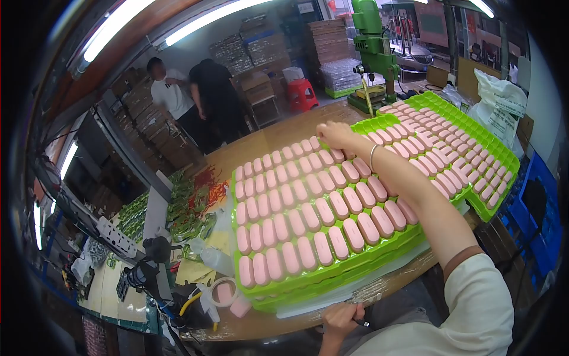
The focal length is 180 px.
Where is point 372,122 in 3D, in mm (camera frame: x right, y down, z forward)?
(262, -201, 543)

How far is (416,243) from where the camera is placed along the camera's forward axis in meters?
0.312

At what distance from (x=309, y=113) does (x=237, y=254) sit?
2.644ft

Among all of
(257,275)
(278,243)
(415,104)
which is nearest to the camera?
(257,275)

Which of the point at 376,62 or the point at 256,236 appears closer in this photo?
the point at 256,236

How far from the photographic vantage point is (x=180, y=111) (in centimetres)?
192.1

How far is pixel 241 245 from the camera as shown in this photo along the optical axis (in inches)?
14.13

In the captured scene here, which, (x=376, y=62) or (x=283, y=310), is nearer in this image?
(x=283, y=310)

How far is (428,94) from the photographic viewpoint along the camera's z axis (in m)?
0.627

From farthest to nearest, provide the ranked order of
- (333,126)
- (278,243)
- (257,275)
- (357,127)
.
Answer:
(357,127), (333,126), (278,243), (257,275)

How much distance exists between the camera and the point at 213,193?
695mm

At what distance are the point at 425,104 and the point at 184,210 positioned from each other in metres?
1.138

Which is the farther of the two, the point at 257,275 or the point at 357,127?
the point at 357,127

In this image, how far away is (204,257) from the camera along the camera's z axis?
0.387 metres

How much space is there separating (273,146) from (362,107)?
0.468 metres

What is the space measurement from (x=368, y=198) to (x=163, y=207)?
0.816m

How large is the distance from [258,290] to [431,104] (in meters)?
0.926

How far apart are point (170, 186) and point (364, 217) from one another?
870 mm

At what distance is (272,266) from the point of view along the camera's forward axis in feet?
1.026

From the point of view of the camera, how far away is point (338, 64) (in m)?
2.486

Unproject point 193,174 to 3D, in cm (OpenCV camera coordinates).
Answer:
(-51.2, -4.4, 84.0)

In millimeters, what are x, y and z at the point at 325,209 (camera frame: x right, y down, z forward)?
(63, 53, 355)

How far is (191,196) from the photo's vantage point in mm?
711
